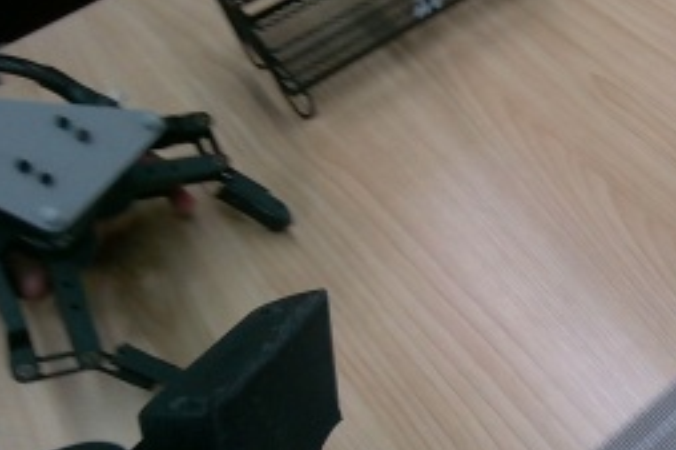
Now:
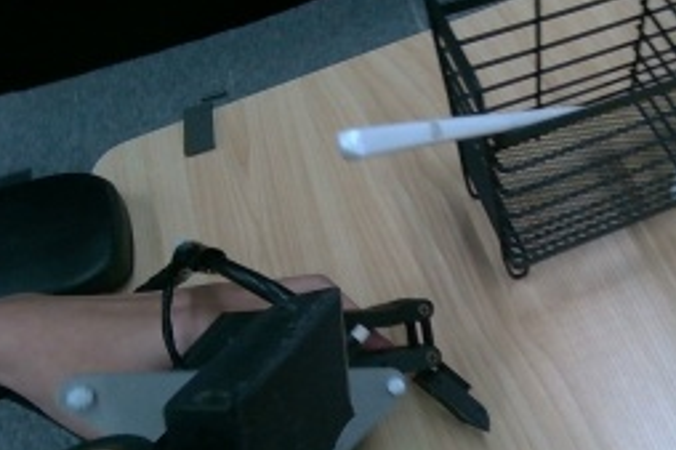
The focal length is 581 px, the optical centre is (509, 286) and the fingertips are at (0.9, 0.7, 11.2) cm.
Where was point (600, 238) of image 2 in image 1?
[362, 60]
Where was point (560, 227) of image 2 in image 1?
[321, 54]
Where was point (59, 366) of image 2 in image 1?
out of view
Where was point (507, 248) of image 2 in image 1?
[283, 86]
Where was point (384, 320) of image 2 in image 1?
[168, 137]
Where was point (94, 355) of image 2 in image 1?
out of view
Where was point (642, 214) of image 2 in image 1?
[393, 33]
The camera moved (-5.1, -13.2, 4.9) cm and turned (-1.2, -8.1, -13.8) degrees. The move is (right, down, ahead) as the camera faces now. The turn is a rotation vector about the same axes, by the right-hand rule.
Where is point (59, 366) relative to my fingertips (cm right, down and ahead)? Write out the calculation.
Same point in image 1: out of view, so can't triangulate
Estimated depth ≈ 22.5 cm
Right of the camera ≈ -17.6 cm
Down from the camera ≈ 3.1 cm
Offset = (right, down, depth) - fingertips = (-17.6, 3.1, 22.5) - (0.9, 0.7, 11.2) = (-18.5, 2.4, 11.3) cm
Between the fingers? no
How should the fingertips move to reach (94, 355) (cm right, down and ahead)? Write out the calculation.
Same point in image 1: out of view, so can't triangulate
Estimated depth ≈ 22.2 cm
Right of the camera ≈ -16.1 cm
Down from the camera ≈ 2.7 cm
Offset = (right, down, depth) - fingertips = (-16.1, 2.7, 22.2) - (0.9, 0.7, 11.2) = (-17.0, 2.0, 11.0) cm
Between the fingers? no
